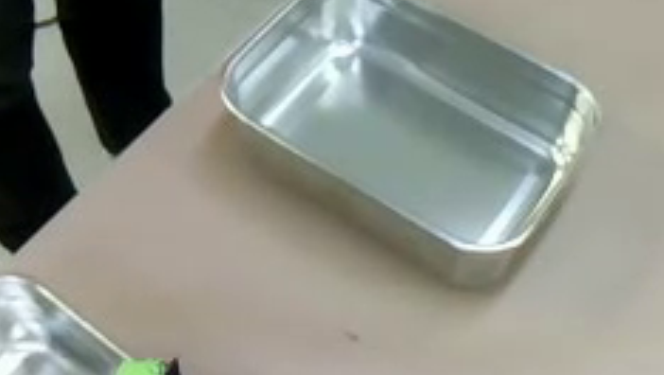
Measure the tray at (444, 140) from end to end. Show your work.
Physical span ≈ 18.5 cm
Endpoints: (267, 26), (555, 208)
Span in the image = √((555 − 267)² + (208 − 26)²) = 341 px
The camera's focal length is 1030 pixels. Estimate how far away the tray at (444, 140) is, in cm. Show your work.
Depth = focal length × physical span / span in the image = 1030 × 18.5 / 341 = 55.9 cm
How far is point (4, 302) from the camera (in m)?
0.451
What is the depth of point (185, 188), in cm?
54.9
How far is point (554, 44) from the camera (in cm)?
64.0
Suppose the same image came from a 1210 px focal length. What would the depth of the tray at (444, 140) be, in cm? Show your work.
Depth = focal length × physical span / span in the image = 1210 × 18.5 / 341 = 65.6 cm
